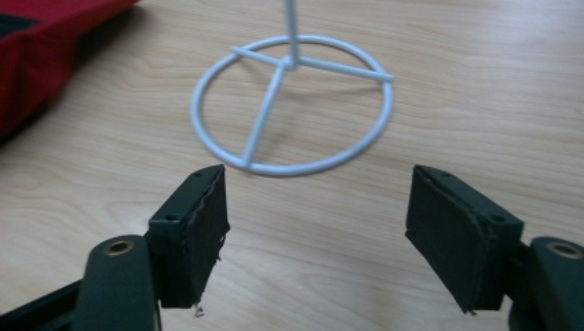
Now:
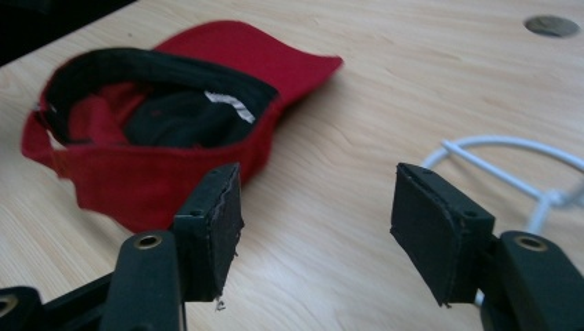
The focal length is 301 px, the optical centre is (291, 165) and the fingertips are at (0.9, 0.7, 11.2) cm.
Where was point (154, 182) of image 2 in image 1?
out of view
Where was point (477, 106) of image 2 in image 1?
[273, 17]
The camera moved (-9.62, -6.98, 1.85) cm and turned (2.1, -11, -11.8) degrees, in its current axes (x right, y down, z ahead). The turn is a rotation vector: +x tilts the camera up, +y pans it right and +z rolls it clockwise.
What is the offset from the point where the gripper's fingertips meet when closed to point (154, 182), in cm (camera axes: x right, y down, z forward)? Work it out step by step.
Match in image 1: out of view, so can't triangulate
Estimated depth ≈ 18.0 cm
Right of the camera = (x - centre x) × depth / focal length = (154 - 291) × 18.0 / 301 = -8.2 cm
Down from the camera = (y - centre y) × depth / focal length = (182 - 165) × 18.0 / 301 = 1.0 cm
Offset = (right, down, depth) - fingertips = (-8.2, 1.0, 18.0) - (0.9, 0.7, 11.2) = (-9.1, 0.3, 6.8) cm
Is that point where the fingertips would close? no
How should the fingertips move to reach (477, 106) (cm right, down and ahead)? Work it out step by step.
Match in image 1: (273, 17)
Lens distortion: small
Without the rotation = (273, 17) rotated by (-2.1, 11, 11.8) degrees = (360, 34)
Disparity in x = 360 - 477 = -117 px
Pixels from centre = 360 - 291 = 69 px
Depth = (focal length × move right - pixels from centre × move ahead) / disparity = (301 × (-9.62) - 69 × 1.85) / (-117) = (-2895.62 - 127.65) / (-117) = -3023.27 / (-117) = 25.8 cm
Right of the camera ≈ 16.1 cm
Down from the camera ≈ -5.1 cm
Offset = (right, down, depth) - fingertips = (16.1, -5.1, 25.8) - (0.9, 0.7, 11.2) = (15.2, -5.8, 14.6) cm
Is that point where the fingertips would close? no
